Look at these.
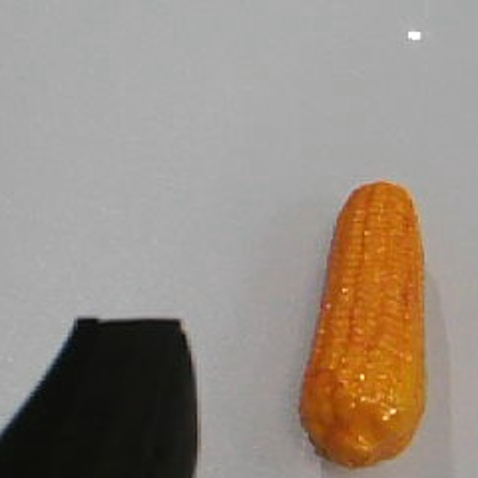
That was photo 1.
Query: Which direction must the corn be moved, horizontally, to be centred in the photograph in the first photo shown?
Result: Left.
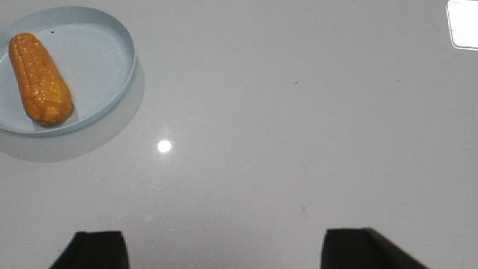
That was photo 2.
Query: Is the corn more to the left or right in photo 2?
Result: Left.
